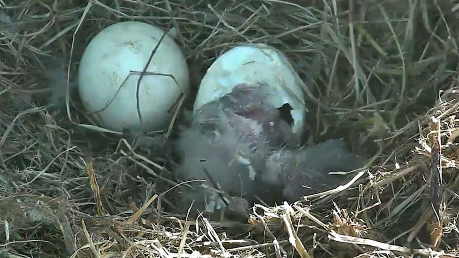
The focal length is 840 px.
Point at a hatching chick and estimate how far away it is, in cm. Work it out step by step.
Location: (231, 140)
Edge pixels: (184, 179), (271, 105)
Size in pixels = √((271 - 184)² + (179 - 105)²) = 114 px
Physical size ≈ 5.7 cm
Distance = focal length · physical size / size in pixels = 840 · 5.7 / 114 = 42.0 cm
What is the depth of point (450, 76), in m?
0.425
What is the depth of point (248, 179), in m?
0.409
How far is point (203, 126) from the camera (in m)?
0.425
